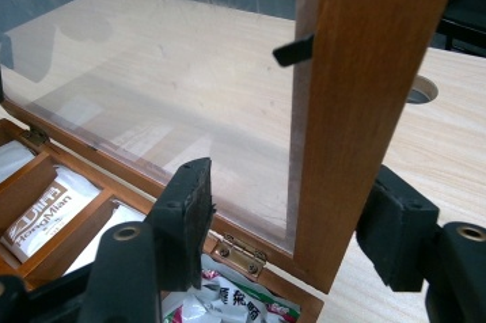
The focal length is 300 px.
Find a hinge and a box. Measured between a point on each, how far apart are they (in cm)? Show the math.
Hinge: at (235, 253), depth ≈ 14.2 cm
Box: at (257, 113), depth ≈ 7.3 cm
Gap in the image plane ≈ 5.7 cm
Depth gap = 14.2 - 7.3 = 6.9 cm
Straight-line distance = √(gap in the image plane² + depth gap²) = √(5.7² + 6.9²) = 8.9 cm
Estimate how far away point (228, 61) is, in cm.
6.7
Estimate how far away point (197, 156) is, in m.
0.11
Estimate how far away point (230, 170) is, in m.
0.10
